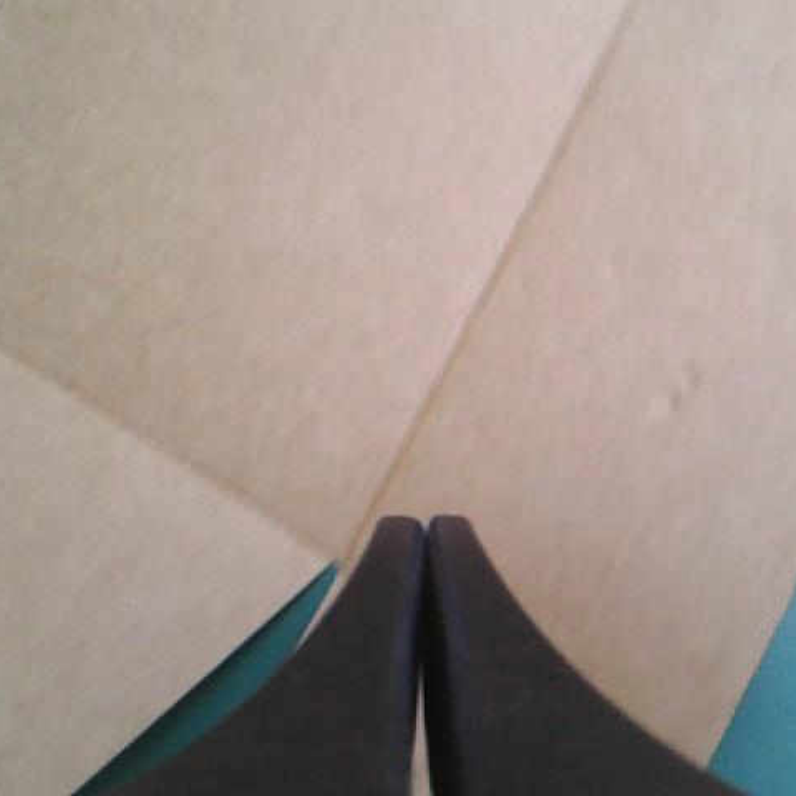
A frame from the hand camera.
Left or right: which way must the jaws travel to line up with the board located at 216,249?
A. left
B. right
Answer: A
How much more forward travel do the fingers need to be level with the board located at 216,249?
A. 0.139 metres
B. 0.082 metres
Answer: A
